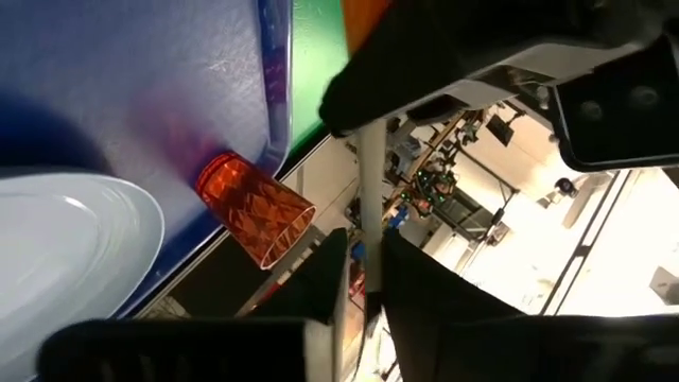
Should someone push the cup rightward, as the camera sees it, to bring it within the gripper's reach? yes
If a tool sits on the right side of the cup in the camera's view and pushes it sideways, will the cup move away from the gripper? yes
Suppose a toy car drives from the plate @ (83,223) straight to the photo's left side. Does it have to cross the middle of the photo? no
